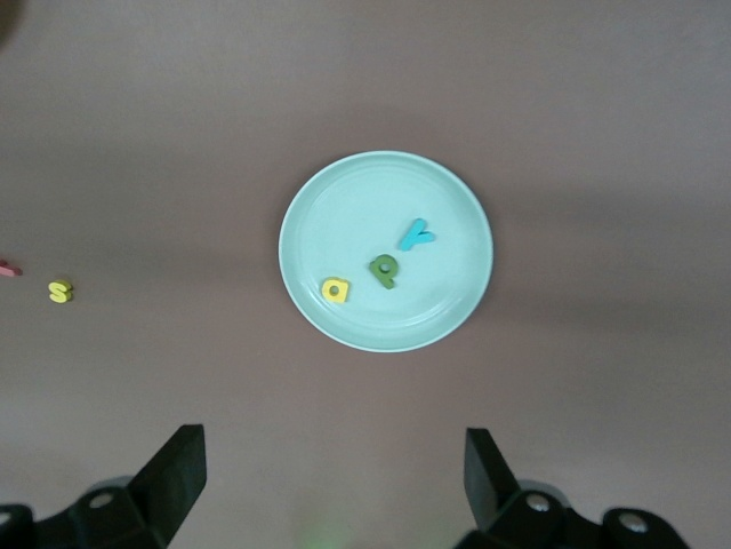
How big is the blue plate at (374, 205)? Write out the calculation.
True size ≈ 19.8 cm
Opposite edges: (279, 251), (492, 251)
Size in the image = 492 - 279 = 213 px
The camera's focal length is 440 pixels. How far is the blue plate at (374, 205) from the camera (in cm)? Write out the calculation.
Depth = focal length × true size / size in the image = 440 × 19.8 / 213 = 40.9 cm
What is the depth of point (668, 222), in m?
0.400
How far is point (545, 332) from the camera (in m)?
0.451
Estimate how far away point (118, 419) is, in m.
0.552
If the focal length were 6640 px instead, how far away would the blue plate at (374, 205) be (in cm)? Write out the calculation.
Depth = focal length × true size / size in the image = 6640 × 19.8 / 213 = 617.2 cm
